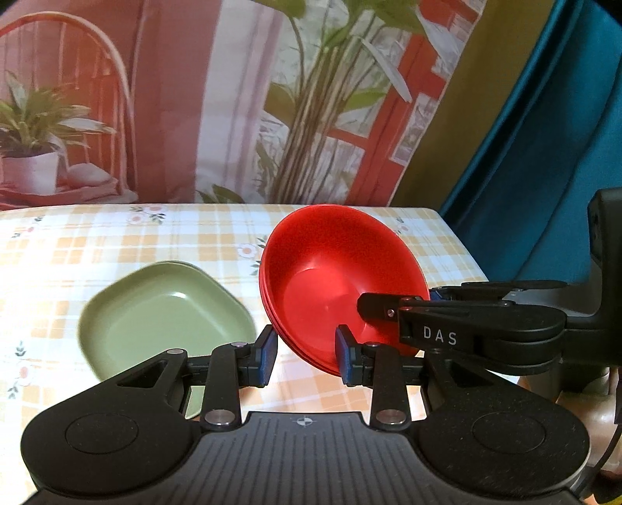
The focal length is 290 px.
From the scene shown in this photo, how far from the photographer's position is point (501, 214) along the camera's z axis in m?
0.465

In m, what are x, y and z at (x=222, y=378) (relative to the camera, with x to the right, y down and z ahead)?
(-0.024, 0.034, 0.078)

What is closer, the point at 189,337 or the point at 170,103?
the point at 189,337

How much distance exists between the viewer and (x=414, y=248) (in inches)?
17.67

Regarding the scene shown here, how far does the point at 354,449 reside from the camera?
0.050 m

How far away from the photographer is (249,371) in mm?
95

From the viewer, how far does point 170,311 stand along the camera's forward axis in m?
0.253

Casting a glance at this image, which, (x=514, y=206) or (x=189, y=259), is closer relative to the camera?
(x=189, y=259)

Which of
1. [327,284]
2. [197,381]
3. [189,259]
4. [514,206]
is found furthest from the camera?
[514,206]

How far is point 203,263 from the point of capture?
324mm

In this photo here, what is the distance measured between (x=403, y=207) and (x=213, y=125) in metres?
0.417

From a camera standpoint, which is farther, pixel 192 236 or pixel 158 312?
pixel 192 236

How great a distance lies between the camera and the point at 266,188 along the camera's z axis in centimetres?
48.8

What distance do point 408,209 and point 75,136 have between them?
60.5 cm

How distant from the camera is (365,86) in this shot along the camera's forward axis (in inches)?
14.56

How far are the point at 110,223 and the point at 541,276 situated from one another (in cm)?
65.2

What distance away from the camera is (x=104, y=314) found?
21.3cm

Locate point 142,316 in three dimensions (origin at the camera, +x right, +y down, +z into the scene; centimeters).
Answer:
(-15.2, 5.1, 24.0)

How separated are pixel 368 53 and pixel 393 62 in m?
0.043

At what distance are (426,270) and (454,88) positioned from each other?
325 mm

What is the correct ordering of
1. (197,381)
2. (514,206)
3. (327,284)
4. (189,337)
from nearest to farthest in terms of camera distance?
(197,381) → (327,284) → (189,337) → (514,206)

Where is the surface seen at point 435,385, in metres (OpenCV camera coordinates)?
(0.038, 0.036, 0.073)

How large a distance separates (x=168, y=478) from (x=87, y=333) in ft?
0.711
